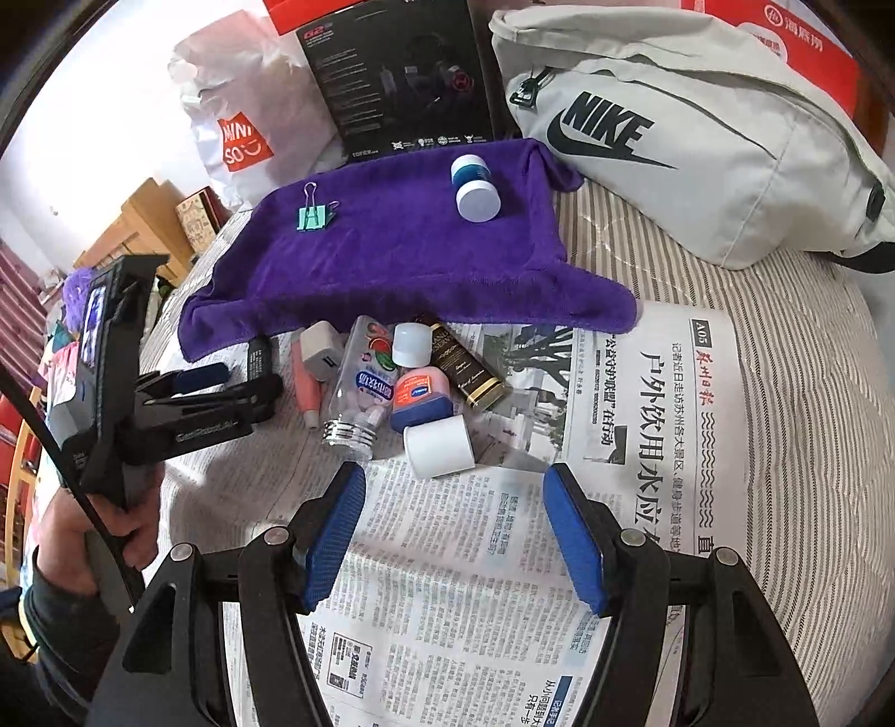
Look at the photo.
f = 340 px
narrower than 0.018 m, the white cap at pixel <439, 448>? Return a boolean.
false
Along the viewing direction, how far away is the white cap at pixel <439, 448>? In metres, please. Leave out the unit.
0.166
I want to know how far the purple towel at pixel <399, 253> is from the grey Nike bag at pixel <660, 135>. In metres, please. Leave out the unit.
0.237
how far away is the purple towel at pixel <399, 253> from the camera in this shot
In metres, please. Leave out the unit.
0.275
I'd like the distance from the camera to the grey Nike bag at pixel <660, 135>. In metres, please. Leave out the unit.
0.172
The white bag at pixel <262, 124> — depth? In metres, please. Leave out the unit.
0.282
